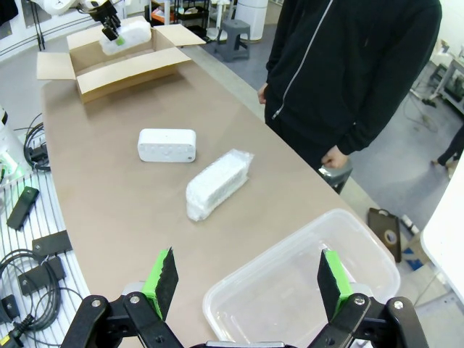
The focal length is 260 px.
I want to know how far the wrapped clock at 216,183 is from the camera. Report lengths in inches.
Looks like 20.2 inches.
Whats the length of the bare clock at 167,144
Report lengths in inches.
My estimate is 5.2 inches.
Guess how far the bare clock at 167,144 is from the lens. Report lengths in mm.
About 579 millimeters from the camera.
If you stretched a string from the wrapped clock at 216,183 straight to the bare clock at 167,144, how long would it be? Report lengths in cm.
Roughly 15.8 centimeters.
